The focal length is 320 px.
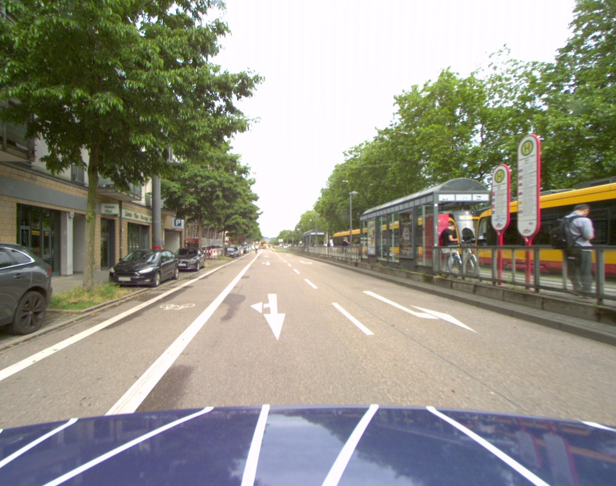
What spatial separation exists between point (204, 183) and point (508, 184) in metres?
18.5

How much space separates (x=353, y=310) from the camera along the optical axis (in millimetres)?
8288

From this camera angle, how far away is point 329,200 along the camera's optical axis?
6017 centimetres

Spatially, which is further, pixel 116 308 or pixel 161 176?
pixel 161 176

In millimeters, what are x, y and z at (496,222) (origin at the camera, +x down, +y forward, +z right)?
(-484, 8378, 4421)

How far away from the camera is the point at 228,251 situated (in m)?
39.9

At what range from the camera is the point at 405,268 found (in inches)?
520

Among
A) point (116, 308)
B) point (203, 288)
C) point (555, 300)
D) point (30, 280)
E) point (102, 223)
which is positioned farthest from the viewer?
point (102, 223)

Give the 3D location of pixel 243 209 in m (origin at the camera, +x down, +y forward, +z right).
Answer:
(-3.78, 35.78, -7.57)

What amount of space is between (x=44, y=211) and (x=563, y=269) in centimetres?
1678

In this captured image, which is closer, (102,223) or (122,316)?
(122,316)

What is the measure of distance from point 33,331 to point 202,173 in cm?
1781

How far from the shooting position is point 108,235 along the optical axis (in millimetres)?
17526

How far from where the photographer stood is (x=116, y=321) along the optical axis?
6.90 meters

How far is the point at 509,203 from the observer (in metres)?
8.03

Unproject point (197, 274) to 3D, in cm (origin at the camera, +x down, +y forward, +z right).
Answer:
(186, 1835, -669)

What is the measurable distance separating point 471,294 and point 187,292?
894cm

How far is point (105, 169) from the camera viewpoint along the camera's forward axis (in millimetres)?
8174

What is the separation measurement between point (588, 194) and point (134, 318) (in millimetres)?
15176

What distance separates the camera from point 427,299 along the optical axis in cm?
978

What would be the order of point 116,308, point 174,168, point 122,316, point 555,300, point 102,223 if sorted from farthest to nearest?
1. point 102,223
2. point 174,168
3. point 116,308
4. point 122,316
5. point 555,300

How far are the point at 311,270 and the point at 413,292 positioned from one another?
32.9 feet

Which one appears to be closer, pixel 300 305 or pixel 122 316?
pixel 122 316
